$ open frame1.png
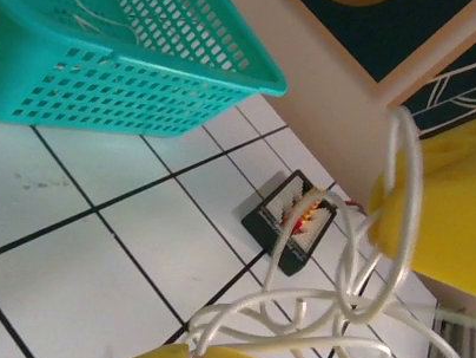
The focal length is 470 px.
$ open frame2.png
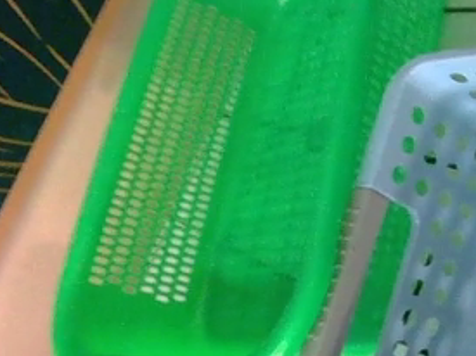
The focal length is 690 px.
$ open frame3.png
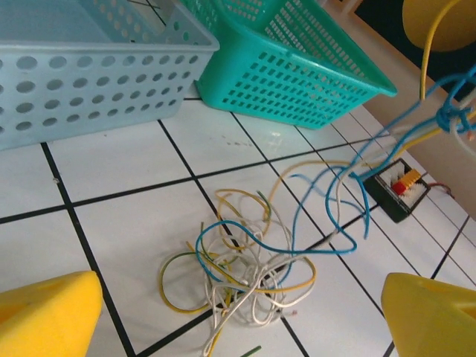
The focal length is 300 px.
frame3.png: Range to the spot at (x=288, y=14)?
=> About 52.3 cm.
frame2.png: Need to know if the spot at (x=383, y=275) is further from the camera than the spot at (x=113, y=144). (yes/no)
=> no
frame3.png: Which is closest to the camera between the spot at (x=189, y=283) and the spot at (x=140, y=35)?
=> It looks like the spot at (x=189, y=283) is nearer.
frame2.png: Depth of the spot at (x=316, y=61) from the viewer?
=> That's 52.2 cm.
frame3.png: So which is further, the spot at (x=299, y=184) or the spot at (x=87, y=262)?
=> Probably the spot at (x=299, y=184).
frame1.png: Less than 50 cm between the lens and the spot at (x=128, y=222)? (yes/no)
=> yes
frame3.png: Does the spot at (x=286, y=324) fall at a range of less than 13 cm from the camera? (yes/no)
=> no
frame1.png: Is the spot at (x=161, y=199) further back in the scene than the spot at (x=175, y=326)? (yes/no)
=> yes
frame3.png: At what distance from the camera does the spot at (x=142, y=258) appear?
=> It's about 18.7 cm away.
